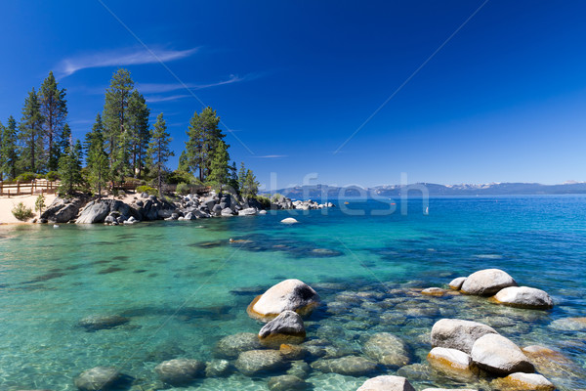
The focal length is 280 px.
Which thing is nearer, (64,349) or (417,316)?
(64,349)

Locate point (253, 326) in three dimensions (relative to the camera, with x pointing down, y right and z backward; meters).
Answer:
(4.50, -1.35, -9.60)

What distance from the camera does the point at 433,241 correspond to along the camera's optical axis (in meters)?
29.5

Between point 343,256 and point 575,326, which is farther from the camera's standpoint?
point 343,256

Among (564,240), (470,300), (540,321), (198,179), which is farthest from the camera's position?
(198,179)

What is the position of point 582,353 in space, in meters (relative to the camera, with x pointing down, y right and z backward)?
(4.36, 8.01, -7.75)

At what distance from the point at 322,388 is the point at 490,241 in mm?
29677

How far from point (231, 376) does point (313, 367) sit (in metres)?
2.02

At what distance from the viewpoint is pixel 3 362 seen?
7383mm

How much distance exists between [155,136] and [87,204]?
77.6ft

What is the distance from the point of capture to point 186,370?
698cm

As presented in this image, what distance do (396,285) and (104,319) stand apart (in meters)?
12.9

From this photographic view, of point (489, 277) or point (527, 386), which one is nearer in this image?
point (527, 386)

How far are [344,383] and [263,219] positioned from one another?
165ft

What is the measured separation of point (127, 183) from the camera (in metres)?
60.7

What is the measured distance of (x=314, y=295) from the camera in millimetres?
11945

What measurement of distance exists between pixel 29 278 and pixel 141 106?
217 feet

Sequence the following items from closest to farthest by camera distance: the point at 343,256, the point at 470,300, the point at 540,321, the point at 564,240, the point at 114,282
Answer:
the point at 540,321 < the point at 470,300 < the point at 114,282 < the point at 343,256 < the point at 564,240

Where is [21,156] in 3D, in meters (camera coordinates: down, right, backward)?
(-9.26, -65.02, -67.25)

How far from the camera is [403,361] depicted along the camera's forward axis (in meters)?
7.35

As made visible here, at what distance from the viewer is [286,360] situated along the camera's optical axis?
740cm

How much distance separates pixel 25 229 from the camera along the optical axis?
120ft

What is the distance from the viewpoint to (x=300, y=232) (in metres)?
38.1
